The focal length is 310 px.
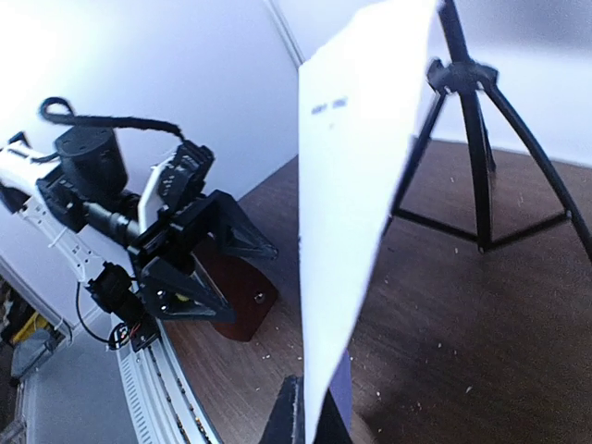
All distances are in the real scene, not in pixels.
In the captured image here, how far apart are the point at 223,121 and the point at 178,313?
680 mm

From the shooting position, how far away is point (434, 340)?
1.085 ft

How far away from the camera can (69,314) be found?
26.39 inches

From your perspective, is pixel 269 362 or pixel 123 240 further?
pixel 269 362

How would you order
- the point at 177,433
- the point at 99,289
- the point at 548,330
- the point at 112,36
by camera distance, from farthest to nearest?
1. the point at 112,36
2. the point at 99,289
3. the point at 177,433
4. the point at 548,330

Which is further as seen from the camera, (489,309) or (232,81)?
(232,81)

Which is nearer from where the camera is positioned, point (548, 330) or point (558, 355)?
point (558, 355)

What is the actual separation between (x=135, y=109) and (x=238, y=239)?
574 millimetres

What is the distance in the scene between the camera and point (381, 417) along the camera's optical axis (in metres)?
0.286

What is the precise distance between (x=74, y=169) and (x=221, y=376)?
0.343 metres

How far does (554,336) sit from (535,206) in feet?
0.740

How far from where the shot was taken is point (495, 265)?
365 millimetres

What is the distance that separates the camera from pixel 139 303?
585 mm

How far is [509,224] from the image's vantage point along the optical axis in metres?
0.402

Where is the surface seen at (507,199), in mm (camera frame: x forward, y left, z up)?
(439, -339, 34)

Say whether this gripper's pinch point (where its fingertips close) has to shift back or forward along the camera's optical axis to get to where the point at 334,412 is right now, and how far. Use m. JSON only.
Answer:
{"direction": "back", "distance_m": 0.024}

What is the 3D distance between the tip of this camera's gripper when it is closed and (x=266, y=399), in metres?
0.324

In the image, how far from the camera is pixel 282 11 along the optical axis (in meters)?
0.788

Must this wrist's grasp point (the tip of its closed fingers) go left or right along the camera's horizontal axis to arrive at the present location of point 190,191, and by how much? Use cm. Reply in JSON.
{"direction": "left", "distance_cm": 8.9}

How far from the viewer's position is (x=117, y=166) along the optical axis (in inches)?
10.01

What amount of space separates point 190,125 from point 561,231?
32.68 inches

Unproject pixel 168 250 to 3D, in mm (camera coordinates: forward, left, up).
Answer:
(262, 117, -27)

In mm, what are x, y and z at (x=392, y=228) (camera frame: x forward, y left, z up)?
(511, -153, -13)

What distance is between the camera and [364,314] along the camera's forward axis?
404 millimetres

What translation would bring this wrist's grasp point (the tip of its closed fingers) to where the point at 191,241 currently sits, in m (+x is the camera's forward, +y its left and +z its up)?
(0.188, 0.104, 0.034)

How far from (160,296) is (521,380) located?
1.187ft

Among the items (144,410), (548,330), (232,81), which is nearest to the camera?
(548,330)
